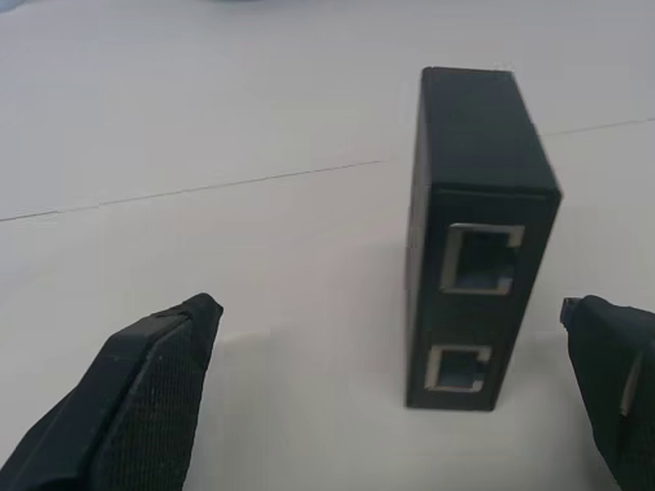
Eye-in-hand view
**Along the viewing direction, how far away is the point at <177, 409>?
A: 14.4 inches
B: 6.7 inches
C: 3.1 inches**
C

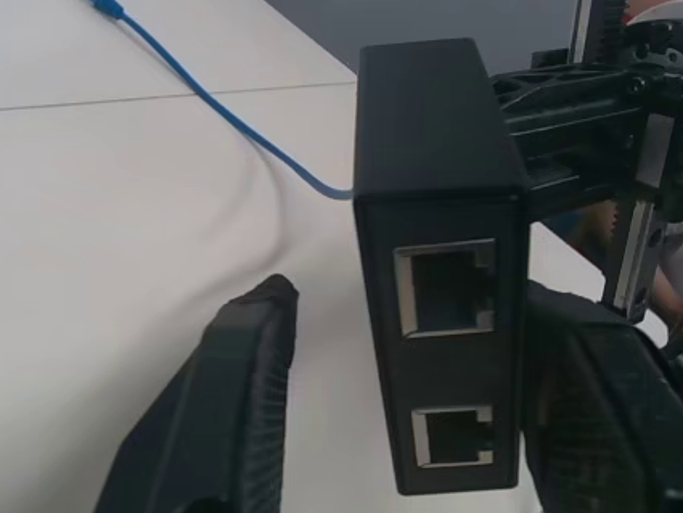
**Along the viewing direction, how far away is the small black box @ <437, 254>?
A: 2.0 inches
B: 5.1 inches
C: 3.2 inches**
C

